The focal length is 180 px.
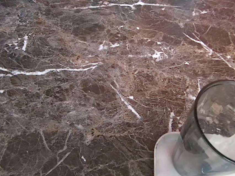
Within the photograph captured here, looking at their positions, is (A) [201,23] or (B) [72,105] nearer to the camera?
(B) [72,105]

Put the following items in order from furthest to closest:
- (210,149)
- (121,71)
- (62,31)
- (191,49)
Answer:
1. (62,31)
2. (191,49)
3. (121,71)
4. (210,149)

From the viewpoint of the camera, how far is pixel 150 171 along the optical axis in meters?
0.267

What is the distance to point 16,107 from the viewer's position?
1.095 feet

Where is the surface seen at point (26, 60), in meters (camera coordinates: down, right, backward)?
(-0.046, -0.167, -0.388)

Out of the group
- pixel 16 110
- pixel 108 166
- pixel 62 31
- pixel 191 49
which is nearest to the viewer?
pixel 108 166

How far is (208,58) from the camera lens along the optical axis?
384 mm

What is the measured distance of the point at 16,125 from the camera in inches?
12.46

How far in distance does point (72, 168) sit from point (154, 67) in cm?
22.9

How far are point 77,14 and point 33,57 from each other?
0.459ft

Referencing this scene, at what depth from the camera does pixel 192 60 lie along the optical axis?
38.1 centimetres

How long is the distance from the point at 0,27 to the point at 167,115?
379 mm

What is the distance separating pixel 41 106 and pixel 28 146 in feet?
0.210

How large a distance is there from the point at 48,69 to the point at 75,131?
13.3 cm

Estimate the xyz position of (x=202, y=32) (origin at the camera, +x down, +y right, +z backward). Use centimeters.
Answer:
(-12.2, 20.2, -42.7)

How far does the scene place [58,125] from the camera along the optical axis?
31.4 centimetres

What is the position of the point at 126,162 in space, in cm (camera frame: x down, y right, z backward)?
(10.7, 1.4, -27.6)

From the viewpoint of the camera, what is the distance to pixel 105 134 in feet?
0.992

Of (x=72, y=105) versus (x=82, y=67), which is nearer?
(x=72, y=105)

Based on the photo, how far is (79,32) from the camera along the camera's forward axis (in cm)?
42.8

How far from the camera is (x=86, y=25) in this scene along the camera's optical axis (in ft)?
1.441

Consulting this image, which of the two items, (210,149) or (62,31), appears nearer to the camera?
(210,149)

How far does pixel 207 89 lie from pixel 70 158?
0.217 metres
